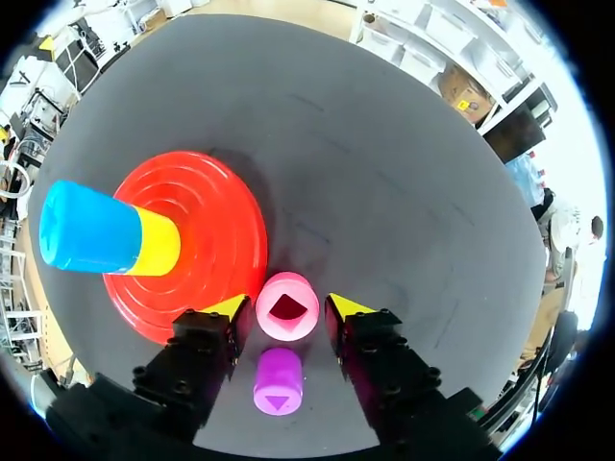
I'd like the distance from the camera to the spot at pixel (279, 223). approx. 6.4 inches
Is the distance from the camera to the spot at pixel (256, 164) smaller than the distance from the camera to the spot at pixel (318, 331)? (Y/N) N
Nearer to camera: the spot at pixel (280, 114), or the spot at pixel (210, 214)? the spot at pixel (210, 214)
Give me the depth of the spot at pixel (266, 175). approx. 6.7 inches
Quick check: how far is the spot at pixel (280, 114) from the spot at pixel (210, 214)? approx. 4.8 inches
Estimate how far from the lens the spot at pixel (261, 230) is. approx. 5.9 inches
